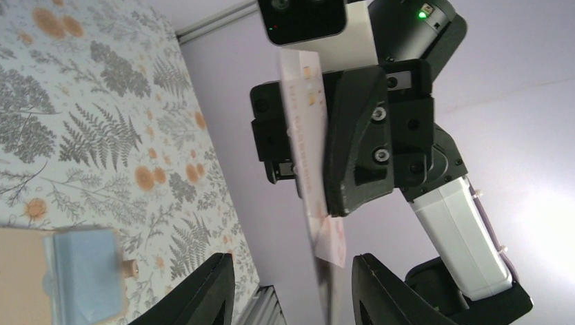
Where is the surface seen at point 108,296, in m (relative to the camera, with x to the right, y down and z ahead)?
(-0.200, 0.150, 0.331)

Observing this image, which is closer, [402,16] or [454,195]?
[402,16]

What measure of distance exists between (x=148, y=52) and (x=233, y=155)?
32.3 centimetres

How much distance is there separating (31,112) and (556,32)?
0.975m

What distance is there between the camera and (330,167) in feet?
0.321

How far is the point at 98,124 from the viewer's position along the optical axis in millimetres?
413

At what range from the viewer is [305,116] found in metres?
0.092

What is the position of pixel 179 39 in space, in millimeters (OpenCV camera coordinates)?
(-295, -337, 812)

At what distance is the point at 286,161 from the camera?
18.6cm

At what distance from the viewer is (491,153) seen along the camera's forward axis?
2.291 feet

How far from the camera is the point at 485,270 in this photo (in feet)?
1.042

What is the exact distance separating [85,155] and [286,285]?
2.010 ft

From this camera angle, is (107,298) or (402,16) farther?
(107,298)

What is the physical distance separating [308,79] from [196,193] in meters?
0.546

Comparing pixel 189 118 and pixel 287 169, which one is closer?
pixel 287 169

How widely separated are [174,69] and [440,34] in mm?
618

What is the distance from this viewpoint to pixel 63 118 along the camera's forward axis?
362 mm

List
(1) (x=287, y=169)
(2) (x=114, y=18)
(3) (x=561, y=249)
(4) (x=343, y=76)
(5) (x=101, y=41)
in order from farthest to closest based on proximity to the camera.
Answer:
(3) (x=561, y=249), (2) (x=114, y=18), (5) (x=101, y=41), (1) (x=287, y=169), (4) (x=343, y=76)

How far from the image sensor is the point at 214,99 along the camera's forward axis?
0.814m

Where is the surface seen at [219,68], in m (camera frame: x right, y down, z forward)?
(-0.184, -0.255, 0.807)

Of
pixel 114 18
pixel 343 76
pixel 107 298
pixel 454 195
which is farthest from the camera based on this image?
pixel 114 18

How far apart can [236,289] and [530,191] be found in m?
0.706

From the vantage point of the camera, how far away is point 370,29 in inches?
6.33
